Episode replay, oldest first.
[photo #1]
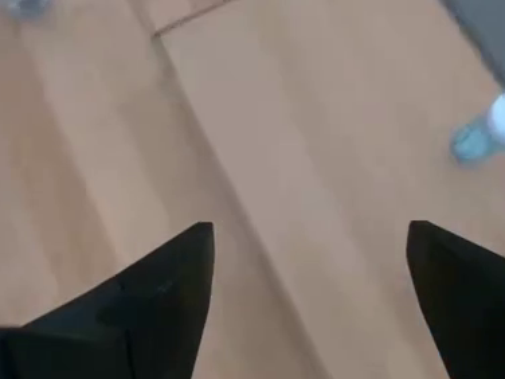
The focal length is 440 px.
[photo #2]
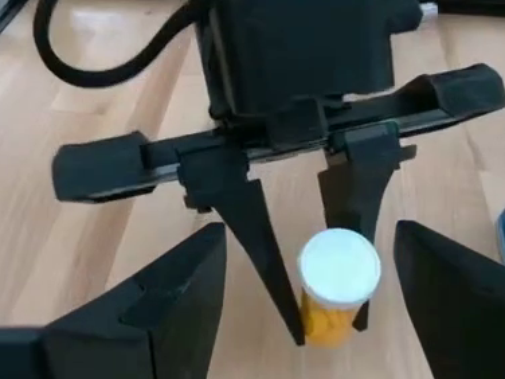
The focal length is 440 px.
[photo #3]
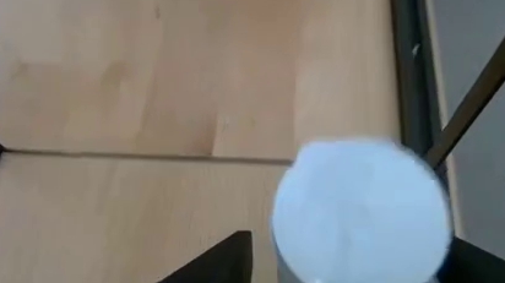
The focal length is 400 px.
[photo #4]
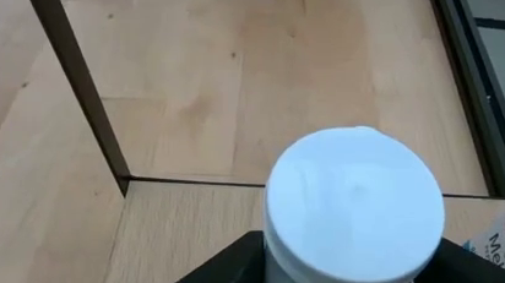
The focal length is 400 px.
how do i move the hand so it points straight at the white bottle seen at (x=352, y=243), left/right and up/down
0.0 centimetres right; 1.6 centimetres up

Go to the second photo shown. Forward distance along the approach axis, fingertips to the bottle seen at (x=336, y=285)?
1.9 centimetres

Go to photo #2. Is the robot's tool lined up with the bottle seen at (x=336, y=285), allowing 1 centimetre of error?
no

